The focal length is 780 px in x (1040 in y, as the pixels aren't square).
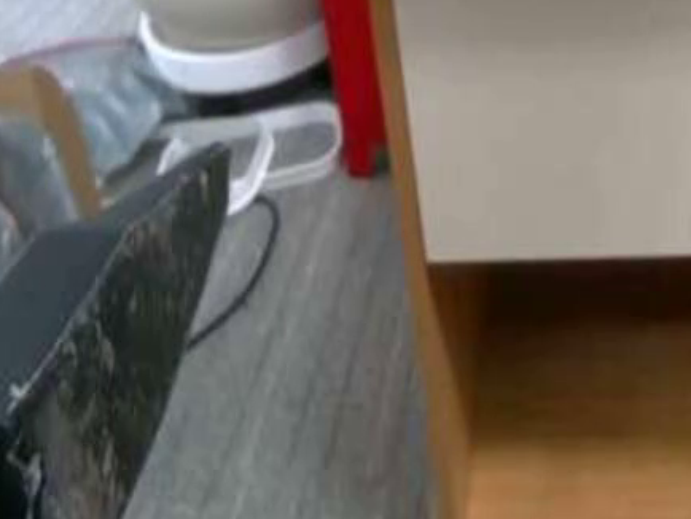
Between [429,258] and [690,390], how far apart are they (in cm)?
30.5

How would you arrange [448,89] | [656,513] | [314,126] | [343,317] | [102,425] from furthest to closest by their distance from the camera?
[314,126] > [343,317] > [656,513] > [448,89] > [102,425]

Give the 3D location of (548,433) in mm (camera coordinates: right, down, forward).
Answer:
(165, 106, 625)

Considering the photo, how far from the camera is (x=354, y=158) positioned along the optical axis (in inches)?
40.59

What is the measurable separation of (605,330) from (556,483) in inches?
5.44

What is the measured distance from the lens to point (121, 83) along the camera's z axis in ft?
3.785

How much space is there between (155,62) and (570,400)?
0.756 m

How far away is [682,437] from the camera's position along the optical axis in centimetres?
59.4

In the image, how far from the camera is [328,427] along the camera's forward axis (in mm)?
781

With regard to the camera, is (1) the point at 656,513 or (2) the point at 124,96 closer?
(1) the point at 656,513

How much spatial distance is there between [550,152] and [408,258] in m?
0.098

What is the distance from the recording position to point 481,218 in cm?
42.7

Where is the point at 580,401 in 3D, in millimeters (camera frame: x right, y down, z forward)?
(197, 90, 639)

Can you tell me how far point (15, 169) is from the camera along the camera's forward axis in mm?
844

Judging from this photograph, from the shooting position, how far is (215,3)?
3.513 feet

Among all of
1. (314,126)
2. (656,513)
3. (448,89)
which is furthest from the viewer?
(314,126)

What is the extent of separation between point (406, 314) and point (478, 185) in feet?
1.472

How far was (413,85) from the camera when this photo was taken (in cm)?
39.5

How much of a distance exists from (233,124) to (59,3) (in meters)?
0.678

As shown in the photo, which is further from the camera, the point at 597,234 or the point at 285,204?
the point at 285,204

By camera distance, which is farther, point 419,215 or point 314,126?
point 314,126

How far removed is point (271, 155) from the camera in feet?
3.584

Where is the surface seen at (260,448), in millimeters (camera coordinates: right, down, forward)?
(-77, 133, 783)
